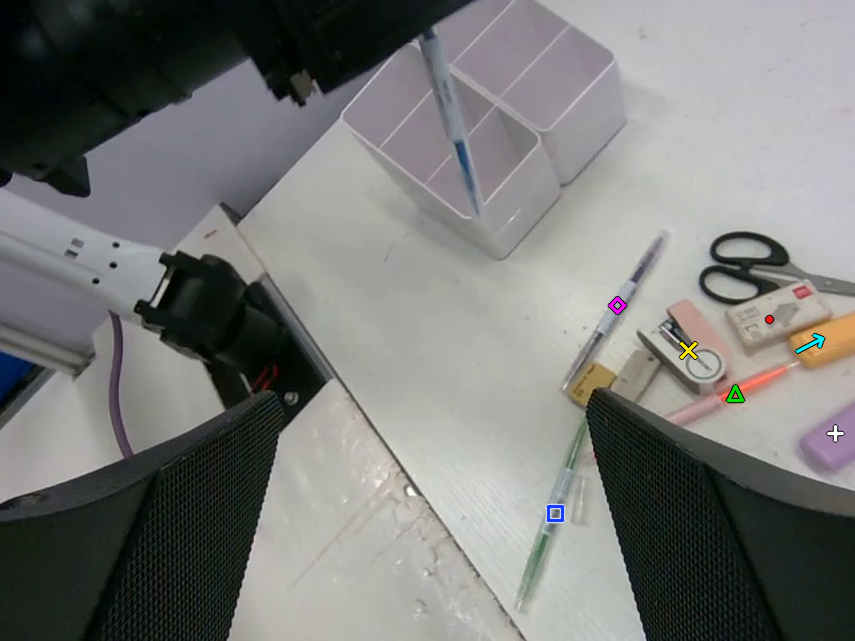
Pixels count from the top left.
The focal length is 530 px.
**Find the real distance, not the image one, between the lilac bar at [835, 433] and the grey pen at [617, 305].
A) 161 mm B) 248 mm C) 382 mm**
A

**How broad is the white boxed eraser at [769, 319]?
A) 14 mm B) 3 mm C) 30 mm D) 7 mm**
C

